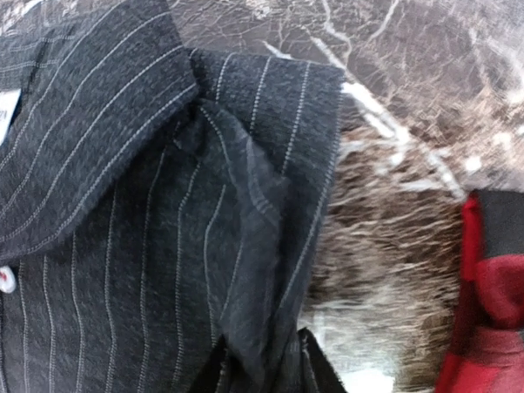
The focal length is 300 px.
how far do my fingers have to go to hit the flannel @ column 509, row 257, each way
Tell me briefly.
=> It's 103mm right, 21mm up and 10mm forward.
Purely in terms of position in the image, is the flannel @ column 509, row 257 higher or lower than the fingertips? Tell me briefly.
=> In the image, the flannel @ column 509, row 257 appears higher than the fingertips.
